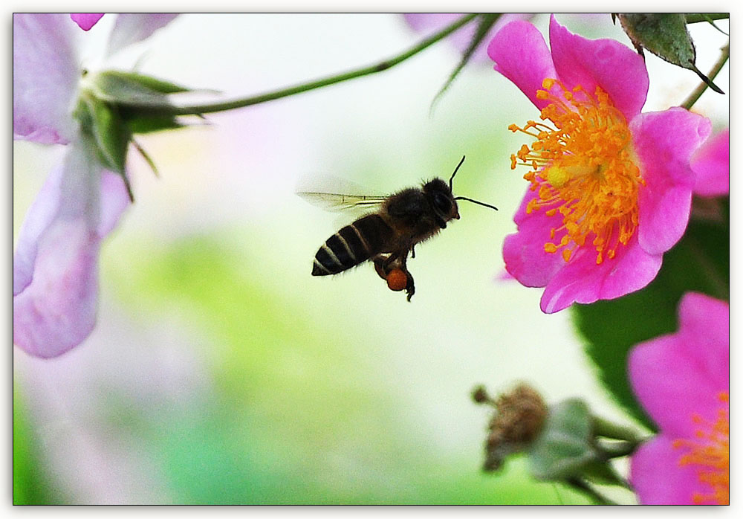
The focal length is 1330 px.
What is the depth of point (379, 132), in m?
0.123
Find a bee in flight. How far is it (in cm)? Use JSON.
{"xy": [386, 230], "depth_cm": 10.2}
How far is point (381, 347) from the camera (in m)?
0.124
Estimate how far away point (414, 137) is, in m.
0.123
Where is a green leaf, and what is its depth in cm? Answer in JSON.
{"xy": [655, 303], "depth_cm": 10.6}
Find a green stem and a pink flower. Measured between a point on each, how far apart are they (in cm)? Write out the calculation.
Green stem: at (328, 79), depth ≈ 10.4 cm
Pink flower: at (63, 192), depth ≈ 10.7 cm
Difference in the image plane ≈ 2.3 cm
Depth difference = 10.7 - 10.4 = 0.3 cm
Distance = sqrt(difference in the image plane^2 + depth difference^2) = sqrt(2.3^2 + 0.3^2) = 2.3 cm
